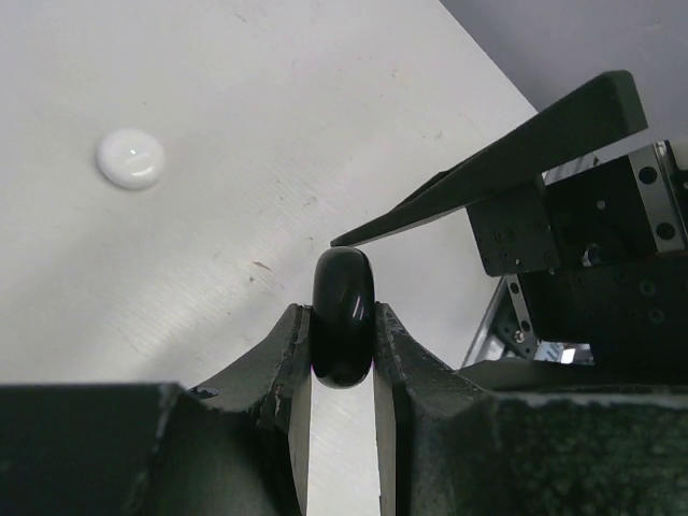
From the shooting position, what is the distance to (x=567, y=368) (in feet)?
0.561

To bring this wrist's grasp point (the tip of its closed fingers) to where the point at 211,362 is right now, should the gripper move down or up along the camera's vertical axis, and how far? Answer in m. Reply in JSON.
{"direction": "down", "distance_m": 0.063}

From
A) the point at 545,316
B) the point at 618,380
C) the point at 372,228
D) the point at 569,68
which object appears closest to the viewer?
the point at 618,380

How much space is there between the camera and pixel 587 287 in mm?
170

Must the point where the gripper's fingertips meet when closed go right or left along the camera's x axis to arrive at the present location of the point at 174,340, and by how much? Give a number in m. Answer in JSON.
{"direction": "left", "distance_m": 0.133}

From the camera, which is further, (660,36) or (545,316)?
(660,36)

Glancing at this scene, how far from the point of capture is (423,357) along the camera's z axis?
94 mm

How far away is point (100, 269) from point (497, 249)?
11.12 inches

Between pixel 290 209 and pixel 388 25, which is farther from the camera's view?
pixel 388 25

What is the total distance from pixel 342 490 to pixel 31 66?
430 mm

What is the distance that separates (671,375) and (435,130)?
1.441 feet

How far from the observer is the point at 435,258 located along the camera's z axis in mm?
476

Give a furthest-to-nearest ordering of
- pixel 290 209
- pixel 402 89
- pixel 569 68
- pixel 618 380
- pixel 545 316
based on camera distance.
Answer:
pixel 569 68 → pixel 402 89 → pixel 290 209 → pixel 545 316 → pixel 618 380

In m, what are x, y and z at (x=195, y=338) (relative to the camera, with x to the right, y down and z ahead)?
(-0.119, 0.061, 0.336)

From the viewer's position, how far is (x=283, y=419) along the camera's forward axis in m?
0.067

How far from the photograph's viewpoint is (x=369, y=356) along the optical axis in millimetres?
134

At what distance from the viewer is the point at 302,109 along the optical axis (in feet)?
1.449

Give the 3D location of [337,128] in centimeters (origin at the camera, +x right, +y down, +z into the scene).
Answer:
(-0.8, -14.5, 45.6)

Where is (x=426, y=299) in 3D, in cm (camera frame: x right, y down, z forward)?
(8.8, 4.0, 45.6)

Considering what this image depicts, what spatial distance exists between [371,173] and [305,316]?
1.170 ft

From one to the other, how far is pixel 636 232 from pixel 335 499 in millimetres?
314

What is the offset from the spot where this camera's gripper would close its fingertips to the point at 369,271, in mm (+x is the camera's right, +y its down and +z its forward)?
(8, -15, -7)

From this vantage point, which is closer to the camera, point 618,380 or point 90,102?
point 618,380

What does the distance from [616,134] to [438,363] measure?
0.097 meters

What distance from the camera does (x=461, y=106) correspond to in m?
0.564

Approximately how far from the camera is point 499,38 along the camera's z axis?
635 millimetres

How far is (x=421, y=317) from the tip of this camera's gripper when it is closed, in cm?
31.2
